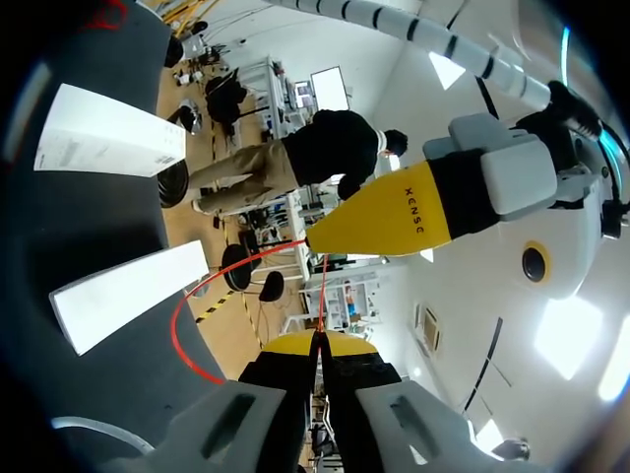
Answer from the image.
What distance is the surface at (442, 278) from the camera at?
283.2 cm

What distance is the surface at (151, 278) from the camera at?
19.8 cm

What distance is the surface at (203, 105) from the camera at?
154.7 cm

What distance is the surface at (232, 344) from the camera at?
163.1 cm

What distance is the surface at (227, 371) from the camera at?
141.1 cm

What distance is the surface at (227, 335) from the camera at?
159.5 cm

